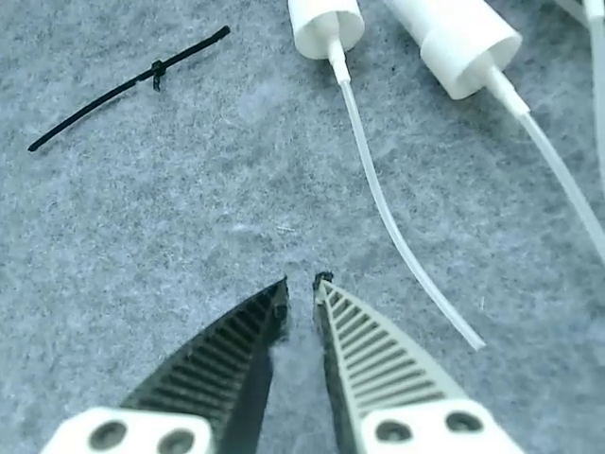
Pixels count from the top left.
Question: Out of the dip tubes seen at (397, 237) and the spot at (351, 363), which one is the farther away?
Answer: the dip tubes seen at (397, 237)

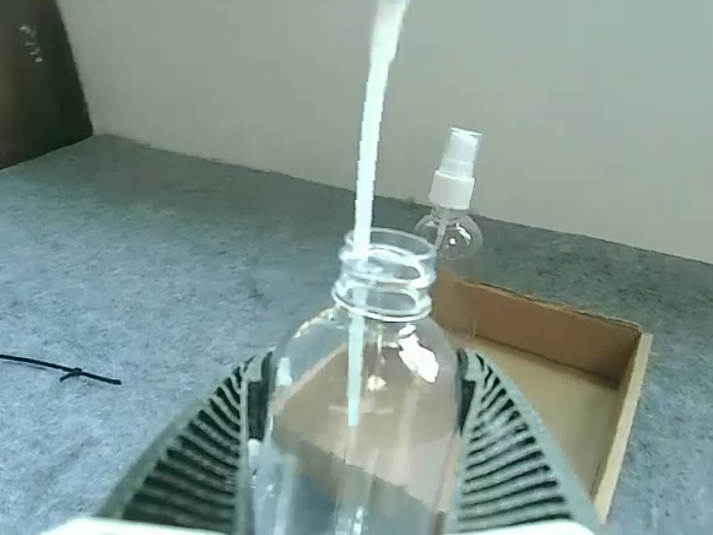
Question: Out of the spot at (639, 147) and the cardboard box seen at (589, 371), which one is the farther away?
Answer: the spot at (639, 147)

